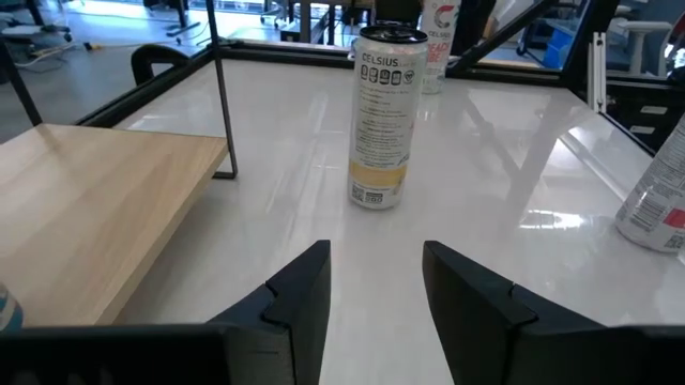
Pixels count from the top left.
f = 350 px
1. Give me the width of the white can near (391, 49), please.
approx. 51 millimeters
2. Distance of the white can near (391, 49) from the lens?
approx. 251 millimeters
3. Estimate the actual length of the white can near (391, 49).
approx. 160 millimeters
